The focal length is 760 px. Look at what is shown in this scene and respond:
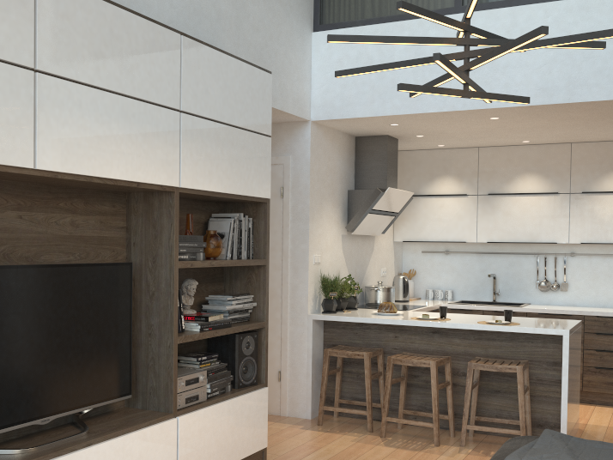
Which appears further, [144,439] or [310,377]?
[310,377]

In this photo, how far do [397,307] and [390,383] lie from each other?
4.59 ft

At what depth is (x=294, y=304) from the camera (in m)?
6.16

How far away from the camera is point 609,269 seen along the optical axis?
7.41 meters

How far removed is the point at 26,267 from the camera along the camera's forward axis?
3198mm

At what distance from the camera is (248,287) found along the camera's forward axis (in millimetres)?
4835

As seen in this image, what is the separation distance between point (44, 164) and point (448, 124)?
3938 mm

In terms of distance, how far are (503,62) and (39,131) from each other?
11.8ft

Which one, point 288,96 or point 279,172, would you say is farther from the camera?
point 279,172

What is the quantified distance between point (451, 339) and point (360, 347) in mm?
750

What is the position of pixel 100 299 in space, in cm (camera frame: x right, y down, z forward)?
(-99, 34, 363)

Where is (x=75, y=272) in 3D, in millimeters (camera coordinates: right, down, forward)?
(-1068, 196, 3469)

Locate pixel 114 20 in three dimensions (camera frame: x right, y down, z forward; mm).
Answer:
(-862, -941, 3437)

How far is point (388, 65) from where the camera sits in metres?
3.19

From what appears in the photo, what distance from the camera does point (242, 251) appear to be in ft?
15.4

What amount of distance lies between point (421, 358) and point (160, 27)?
308 centimetres

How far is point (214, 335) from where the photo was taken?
166 inches

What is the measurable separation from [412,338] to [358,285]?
124cm

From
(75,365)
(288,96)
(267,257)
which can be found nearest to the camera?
(75,365)

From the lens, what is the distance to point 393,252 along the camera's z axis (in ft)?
26.3

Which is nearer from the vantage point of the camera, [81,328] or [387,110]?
[81,328]

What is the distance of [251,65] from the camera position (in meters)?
4.61

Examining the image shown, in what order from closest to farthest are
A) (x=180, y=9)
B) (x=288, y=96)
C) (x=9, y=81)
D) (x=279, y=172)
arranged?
(x=9, y=81), (x=180, y=9), (x=288, y=96), (x=279, y=172)
